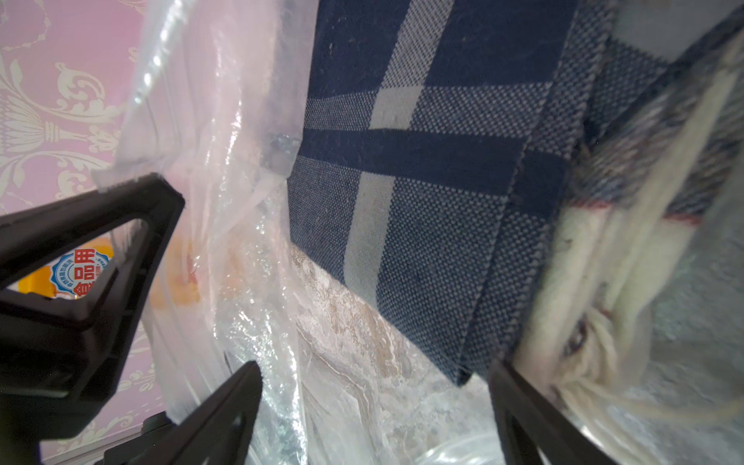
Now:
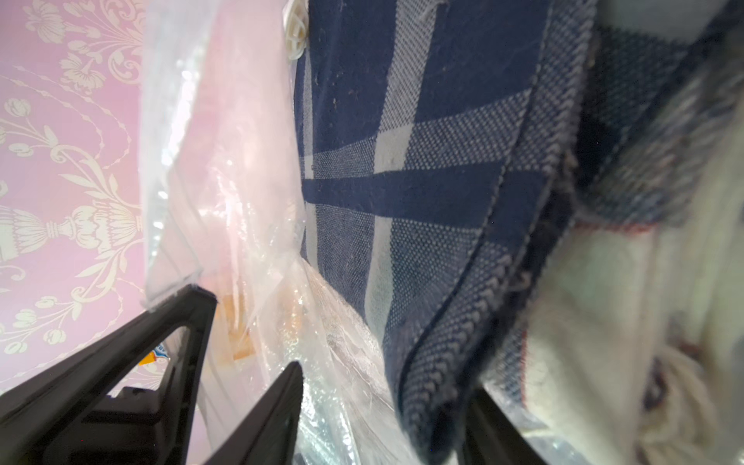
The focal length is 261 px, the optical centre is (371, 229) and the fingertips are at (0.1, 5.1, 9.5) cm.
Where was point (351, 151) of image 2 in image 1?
[342, 102]
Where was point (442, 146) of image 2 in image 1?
[454, 113]
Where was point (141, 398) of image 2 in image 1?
[61, 303]
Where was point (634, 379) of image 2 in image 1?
[564, 328]
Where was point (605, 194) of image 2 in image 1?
[576, 177]
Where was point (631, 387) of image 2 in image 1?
[561, 333]
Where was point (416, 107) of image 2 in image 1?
[428, 70]
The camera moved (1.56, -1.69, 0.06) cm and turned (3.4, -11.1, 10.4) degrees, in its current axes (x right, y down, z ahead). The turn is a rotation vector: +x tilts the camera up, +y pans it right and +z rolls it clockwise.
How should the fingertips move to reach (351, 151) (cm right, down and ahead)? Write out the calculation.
In image 1: (342, 102)
Lens distortion: small, but non-square pixels can throw off triangulation
Depth by eye: about 17.8 cm
Right of the camera: about -1.4 cm
Down from the camera: about -4.9 cm
From the fingertips = (right, down, depth) - fingertips = (-1.4, -4.9, 17.8) - (0.1, 5.1, 9.5) = (-1.5, -10.0, 8.3) cm
Is that point where the fingertips would close? no
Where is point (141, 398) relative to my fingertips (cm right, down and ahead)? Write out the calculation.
In image 1: (61, 303)
Lens distortion: small, but non-square pixels can throw off triangulation
Depth by eye: about 12.7 cm
Right of the camera: about -11.2 cm
Down from the camera: about 7.7 cm
From the fingertips = (right, down, depth) - fingertips = (-11.2, 7.7, 12.7) - (0.1, 5.1, 9.5) = (-11.3, 2.6, 3.2) cm
Is that point where the fingertips would close? no
